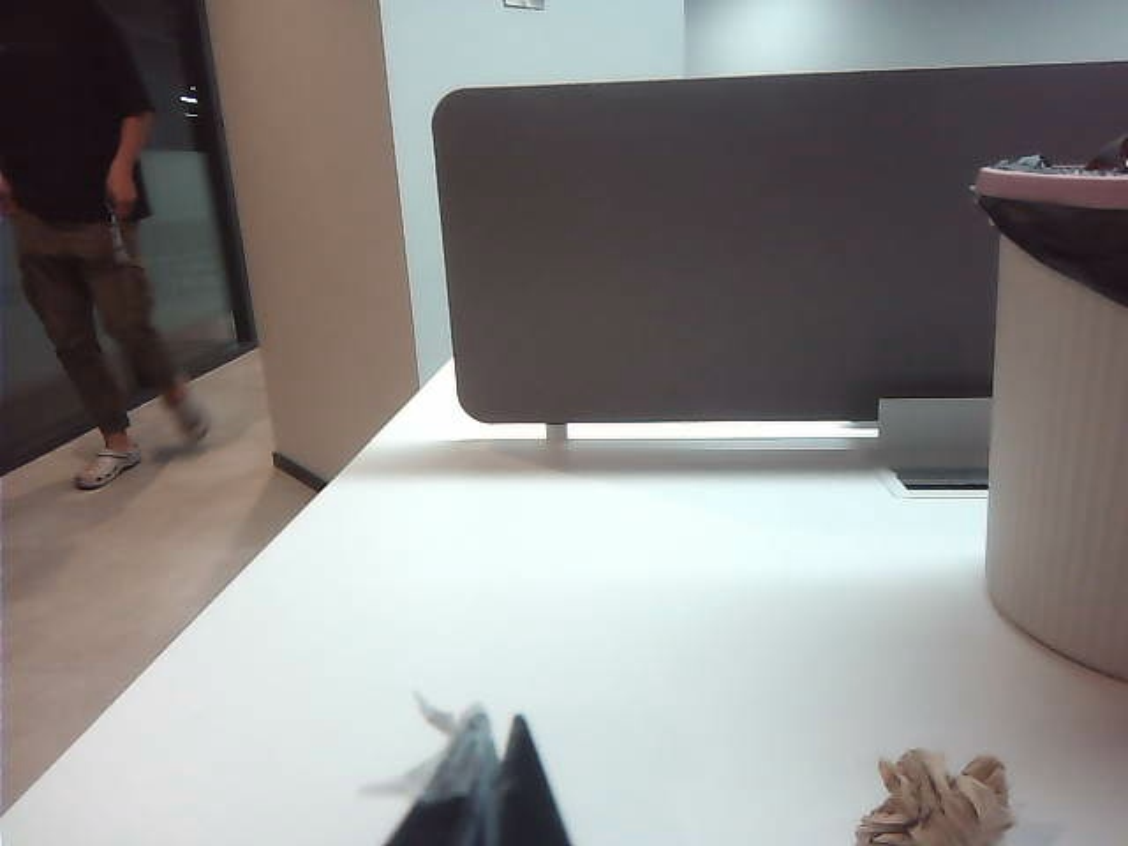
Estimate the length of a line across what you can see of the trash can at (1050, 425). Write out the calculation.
Real size ≈ 26.3 cm
Edge pixels: (1050, 173), (1050, 649)
Size in the image = 649 - 173 = 476 px
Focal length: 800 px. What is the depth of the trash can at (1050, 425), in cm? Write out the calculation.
Depth = focal length × real size / size in the image = 800 × 26.3 / 476 = 44.2 cm
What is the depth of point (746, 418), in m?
0.809
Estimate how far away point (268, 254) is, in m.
2.547
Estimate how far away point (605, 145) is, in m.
0.734
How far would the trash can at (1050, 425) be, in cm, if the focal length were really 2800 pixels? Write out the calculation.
Depth = focal length × real size / size in the image = 2800 × 26.3 / 476 = 154.7 cm
